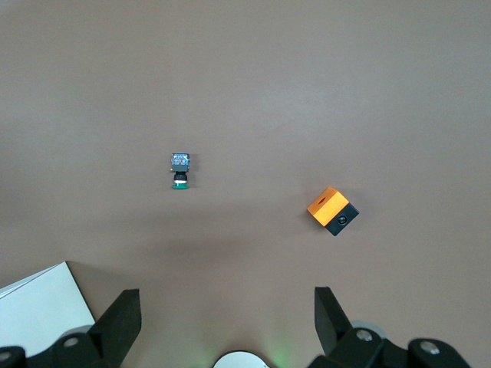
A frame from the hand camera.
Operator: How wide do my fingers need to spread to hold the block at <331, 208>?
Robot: approximately 8.5 centimeters
